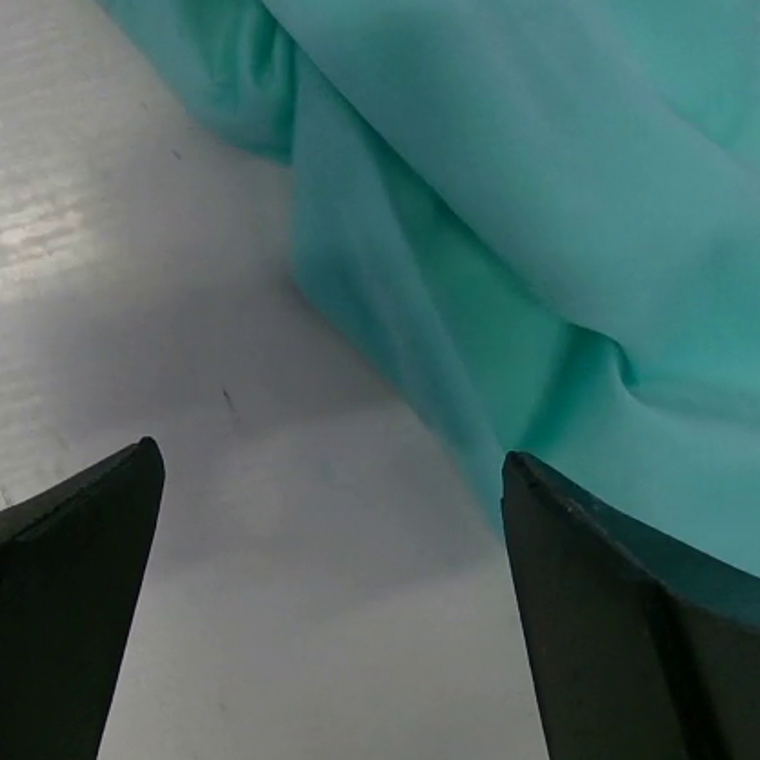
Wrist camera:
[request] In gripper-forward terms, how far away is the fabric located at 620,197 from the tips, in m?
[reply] Approximately 0.067 m
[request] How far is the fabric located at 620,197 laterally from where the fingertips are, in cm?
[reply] Right 7.1 cm
